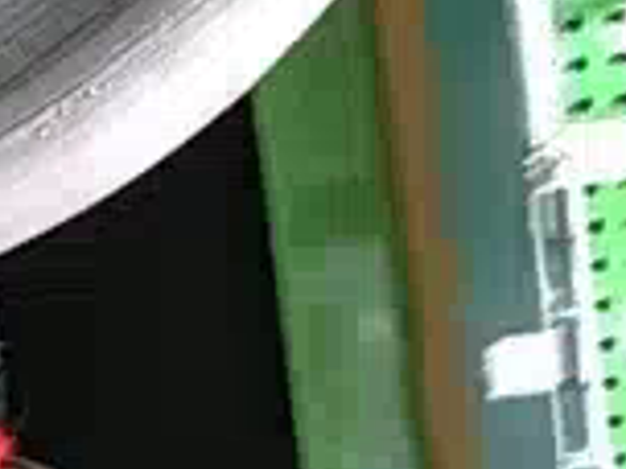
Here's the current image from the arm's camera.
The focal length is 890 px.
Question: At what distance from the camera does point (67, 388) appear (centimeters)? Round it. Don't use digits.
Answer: One hundred twenty-seven centimetres.

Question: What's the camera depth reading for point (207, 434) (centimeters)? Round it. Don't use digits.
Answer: One hundred twenty-eight centimetres.

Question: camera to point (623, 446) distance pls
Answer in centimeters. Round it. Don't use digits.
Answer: One hundred twenty-two centimetres.

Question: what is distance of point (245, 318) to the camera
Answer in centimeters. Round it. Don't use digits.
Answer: One hundred twenty-seven centimetres.

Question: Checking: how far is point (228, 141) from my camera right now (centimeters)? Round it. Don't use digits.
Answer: One hundred twenty-five centimetres.

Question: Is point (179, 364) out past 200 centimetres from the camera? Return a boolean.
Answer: False

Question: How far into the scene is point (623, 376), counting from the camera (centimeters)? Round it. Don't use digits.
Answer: One hundred twenty-two centimetres.

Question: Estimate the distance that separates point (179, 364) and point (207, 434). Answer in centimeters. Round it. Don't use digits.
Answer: Eleven centimetres.

